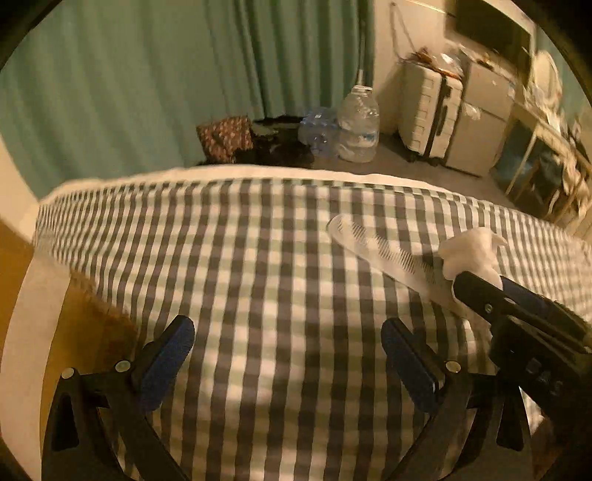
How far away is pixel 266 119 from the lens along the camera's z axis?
5.060 ft

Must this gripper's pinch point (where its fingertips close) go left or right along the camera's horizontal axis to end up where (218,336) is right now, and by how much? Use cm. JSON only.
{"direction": "left", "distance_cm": 4.1}

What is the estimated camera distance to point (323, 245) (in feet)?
0.494

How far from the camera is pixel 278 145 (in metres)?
1.200

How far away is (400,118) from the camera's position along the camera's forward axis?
119.7 centimetres

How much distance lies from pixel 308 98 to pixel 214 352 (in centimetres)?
173.6

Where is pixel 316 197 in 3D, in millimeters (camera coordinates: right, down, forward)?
(22, -42, 169)

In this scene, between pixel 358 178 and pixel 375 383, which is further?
pixel 358 178

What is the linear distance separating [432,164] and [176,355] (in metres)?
1.555

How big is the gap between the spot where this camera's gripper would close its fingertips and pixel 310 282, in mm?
24

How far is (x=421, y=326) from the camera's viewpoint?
0.385 feet

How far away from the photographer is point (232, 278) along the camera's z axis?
5.69 inches

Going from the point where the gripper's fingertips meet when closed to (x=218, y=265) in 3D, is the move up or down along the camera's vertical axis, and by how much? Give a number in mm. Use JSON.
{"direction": "up", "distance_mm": 25}

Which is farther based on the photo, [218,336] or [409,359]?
[218,336]

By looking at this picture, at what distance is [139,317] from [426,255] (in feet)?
0.692

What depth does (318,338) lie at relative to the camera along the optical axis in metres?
0.122

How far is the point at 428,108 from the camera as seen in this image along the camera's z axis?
872 millimetres

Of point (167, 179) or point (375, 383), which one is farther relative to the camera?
point (167, 179)

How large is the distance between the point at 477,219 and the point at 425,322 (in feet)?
0.367

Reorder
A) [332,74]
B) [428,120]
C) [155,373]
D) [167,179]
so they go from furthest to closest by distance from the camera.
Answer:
[332,74] → [428,120] → [167,179] → [155,373]

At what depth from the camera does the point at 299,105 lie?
4.729ft

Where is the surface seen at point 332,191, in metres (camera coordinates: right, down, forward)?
(0.035, -0.047, 0.170)

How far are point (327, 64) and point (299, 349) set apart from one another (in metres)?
1.681

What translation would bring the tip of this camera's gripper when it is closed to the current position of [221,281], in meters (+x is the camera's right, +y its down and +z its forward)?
(-0.043, -0.016, 0.013)

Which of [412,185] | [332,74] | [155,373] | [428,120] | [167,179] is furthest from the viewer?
[332,74]

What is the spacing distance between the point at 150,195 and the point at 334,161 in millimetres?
1154

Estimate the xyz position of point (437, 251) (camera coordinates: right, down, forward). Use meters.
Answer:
(0.109, 0.000, 0.139)
